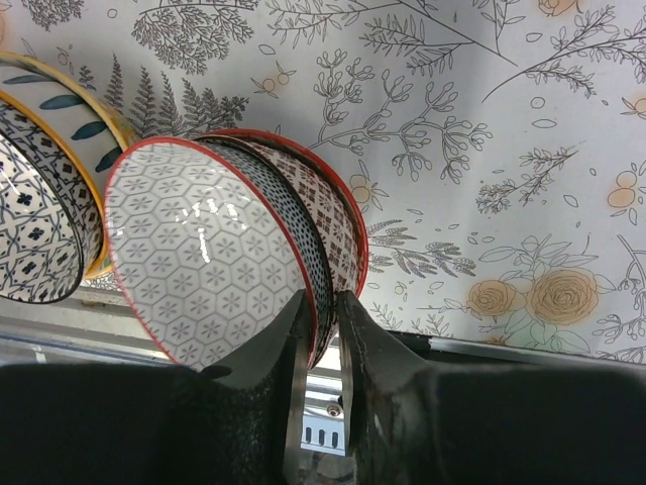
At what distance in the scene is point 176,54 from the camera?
222 millimetres

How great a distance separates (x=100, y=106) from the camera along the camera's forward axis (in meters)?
0.19

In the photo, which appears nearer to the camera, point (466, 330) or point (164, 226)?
point (164, 226)

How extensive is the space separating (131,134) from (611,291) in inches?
11.35

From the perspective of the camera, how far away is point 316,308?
0.13 m

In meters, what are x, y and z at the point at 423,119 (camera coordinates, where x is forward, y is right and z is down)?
(0.212, 0.052, -0.069)

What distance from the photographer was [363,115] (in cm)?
21.7

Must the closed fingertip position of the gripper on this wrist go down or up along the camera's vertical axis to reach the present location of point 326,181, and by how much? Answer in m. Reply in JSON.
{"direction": "up", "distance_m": 0.046}

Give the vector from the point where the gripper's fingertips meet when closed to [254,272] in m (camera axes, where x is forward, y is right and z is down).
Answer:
(0.052, -0.036, -0.006)

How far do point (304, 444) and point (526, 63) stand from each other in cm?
31.2

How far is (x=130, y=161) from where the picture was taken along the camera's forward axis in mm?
150

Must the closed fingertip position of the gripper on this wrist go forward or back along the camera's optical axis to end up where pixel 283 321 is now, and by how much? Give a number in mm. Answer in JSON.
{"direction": "back", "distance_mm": 42}

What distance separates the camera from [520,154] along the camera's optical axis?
0.21 m

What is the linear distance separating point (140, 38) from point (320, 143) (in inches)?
4.65

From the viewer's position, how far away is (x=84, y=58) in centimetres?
23.2

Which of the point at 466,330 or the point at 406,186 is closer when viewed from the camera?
the point at 406,186

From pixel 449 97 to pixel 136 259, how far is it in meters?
0.18

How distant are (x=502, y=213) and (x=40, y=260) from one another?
0.26 m

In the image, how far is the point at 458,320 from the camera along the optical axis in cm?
25.7

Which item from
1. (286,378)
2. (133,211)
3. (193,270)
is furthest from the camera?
(193,270)

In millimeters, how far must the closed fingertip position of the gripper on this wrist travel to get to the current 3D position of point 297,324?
44

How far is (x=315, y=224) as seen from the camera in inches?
5.53

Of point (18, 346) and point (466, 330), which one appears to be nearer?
point (466, 330)

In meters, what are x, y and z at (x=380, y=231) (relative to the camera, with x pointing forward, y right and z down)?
(0.242, 0.033, -0.009)

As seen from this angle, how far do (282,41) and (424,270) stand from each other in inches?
6.10

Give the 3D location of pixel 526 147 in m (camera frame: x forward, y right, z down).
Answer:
(0.208, 0.106, -0.053)

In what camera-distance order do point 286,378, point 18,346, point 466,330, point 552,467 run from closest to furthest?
1. point 552,467
2. point 286,378
3. point 466,330
4. point 18,346
